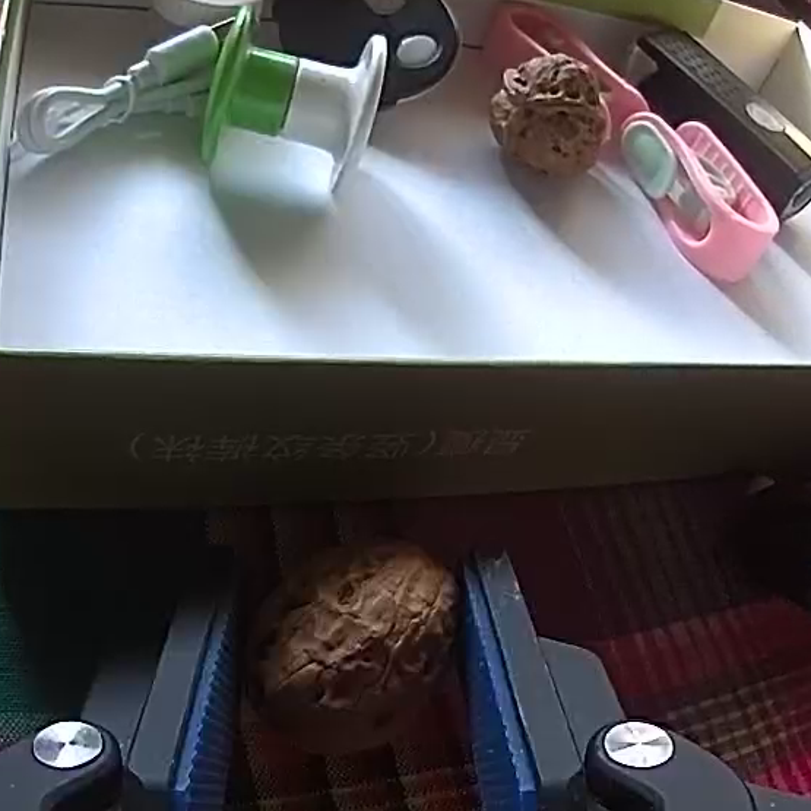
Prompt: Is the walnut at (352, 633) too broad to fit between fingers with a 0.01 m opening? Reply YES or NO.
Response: YES.

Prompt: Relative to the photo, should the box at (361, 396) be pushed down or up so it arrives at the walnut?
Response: down

